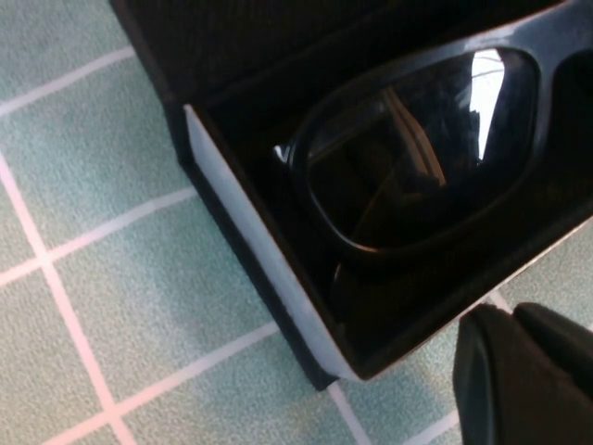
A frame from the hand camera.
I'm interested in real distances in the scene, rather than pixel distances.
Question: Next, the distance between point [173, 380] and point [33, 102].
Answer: around 8.4 centimeters

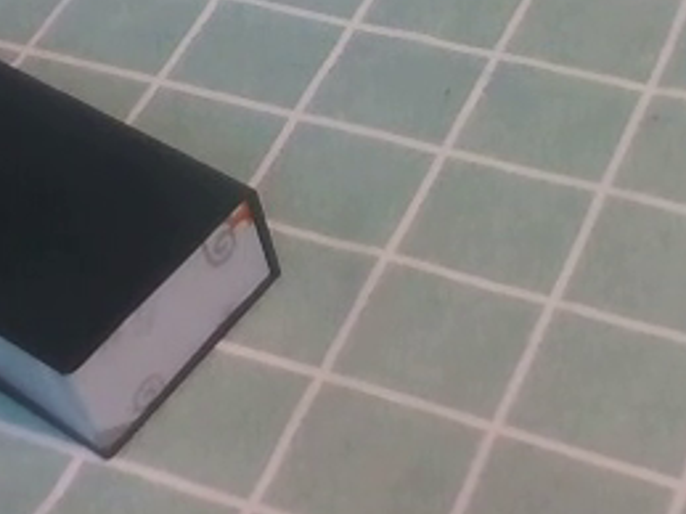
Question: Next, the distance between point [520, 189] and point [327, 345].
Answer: around 7.4 centimeters

